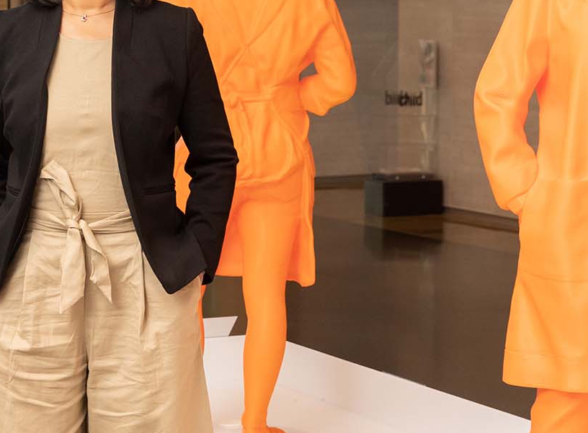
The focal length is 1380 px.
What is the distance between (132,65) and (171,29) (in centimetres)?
12

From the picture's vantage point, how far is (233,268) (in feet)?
15.8

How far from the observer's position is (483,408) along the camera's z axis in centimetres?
472

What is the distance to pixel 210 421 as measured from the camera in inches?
114

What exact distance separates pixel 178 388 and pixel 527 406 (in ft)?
11.5

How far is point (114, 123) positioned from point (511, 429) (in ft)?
7.90

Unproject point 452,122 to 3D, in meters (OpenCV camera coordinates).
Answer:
(1.40, -0.83, 12.16)

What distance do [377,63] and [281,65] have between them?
376 inches

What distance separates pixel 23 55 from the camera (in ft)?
8.77

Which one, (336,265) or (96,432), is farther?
(336,265)

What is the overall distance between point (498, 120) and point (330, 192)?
10.1 metres

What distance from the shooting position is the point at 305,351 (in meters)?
5.78

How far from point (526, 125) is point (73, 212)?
9067mm

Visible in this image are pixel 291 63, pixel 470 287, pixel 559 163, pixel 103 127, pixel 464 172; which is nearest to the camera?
pixel 103 127

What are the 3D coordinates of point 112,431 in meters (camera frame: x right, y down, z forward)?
(-0.36, 0.43, 2.75)

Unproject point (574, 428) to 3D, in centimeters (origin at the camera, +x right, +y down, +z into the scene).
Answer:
(68, 51, 334)

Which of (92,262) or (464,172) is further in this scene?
(464,172)

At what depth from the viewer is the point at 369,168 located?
13.1 m

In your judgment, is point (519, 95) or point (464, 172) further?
point (464, 172)

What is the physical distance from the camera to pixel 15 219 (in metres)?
2.64

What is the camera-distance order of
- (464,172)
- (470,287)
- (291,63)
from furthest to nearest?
(464,172), (470,287), (291,63)

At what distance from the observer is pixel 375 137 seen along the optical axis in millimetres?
12409

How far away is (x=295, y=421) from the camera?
5.17 m
